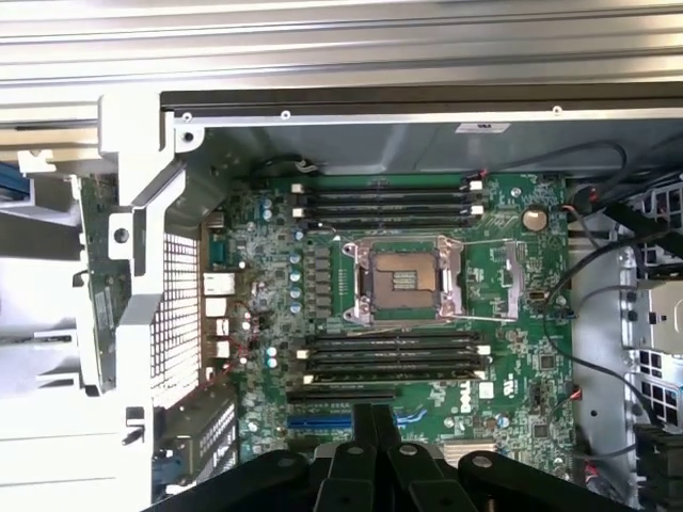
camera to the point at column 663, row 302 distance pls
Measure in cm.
Roughly 27.3 centimeters from the viewpoint.
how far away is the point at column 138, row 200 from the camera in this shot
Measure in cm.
Around 21.7 centimeters.
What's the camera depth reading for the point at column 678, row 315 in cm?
27.3 centimeters from the camera.
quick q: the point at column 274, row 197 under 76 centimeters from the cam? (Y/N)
Y
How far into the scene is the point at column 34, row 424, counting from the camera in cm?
The depth is 37.5 centimeters.
